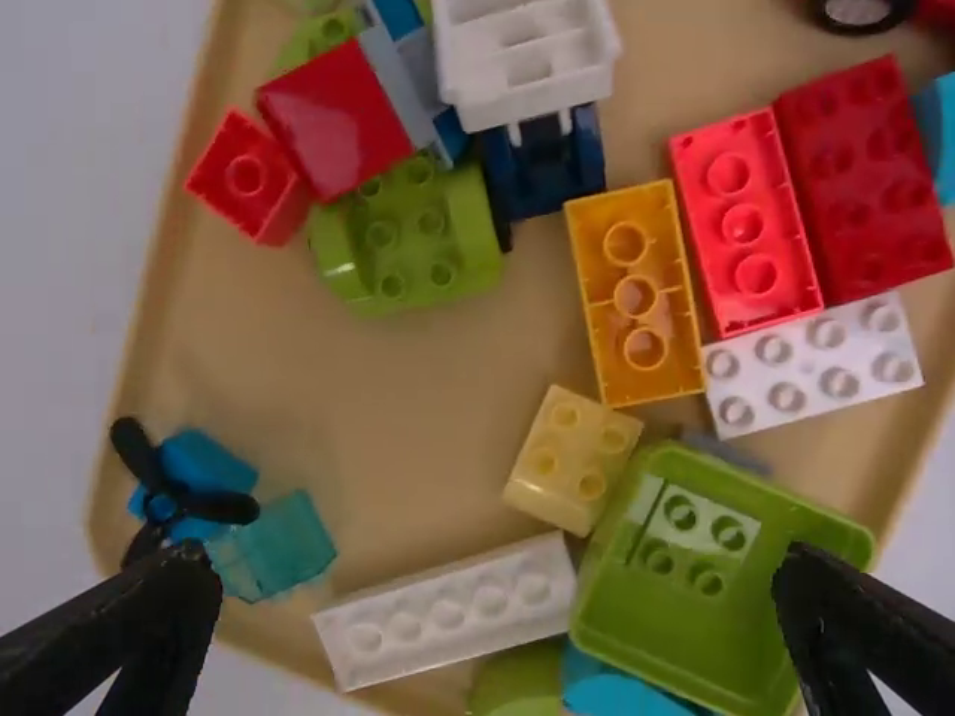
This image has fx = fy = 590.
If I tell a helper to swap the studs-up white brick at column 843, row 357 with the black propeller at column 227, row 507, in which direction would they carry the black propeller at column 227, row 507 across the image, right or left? Right.
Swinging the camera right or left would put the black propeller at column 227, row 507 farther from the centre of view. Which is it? Right.
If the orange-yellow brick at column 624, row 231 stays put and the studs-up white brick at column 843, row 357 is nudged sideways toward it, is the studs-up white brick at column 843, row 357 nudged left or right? Left.
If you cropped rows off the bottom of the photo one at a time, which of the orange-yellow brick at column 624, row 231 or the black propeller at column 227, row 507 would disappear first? The black propeller.
